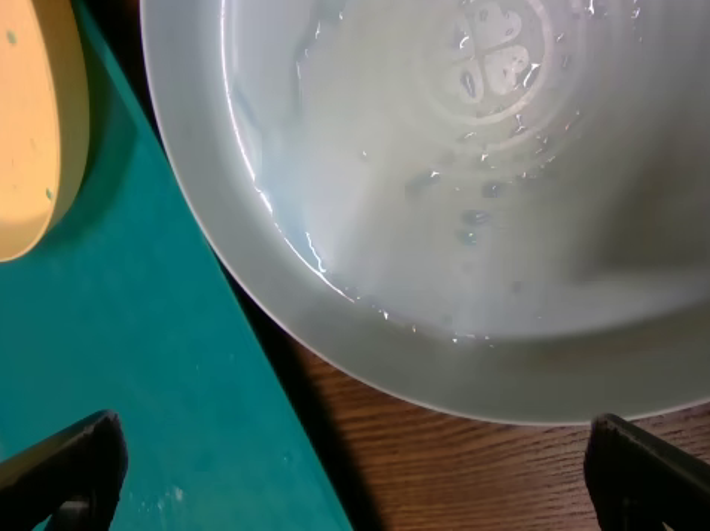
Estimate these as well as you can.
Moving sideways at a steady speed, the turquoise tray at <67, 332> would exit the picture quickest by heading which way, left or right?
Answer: left
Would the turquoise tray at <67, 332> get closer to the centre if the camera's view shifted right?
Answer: no
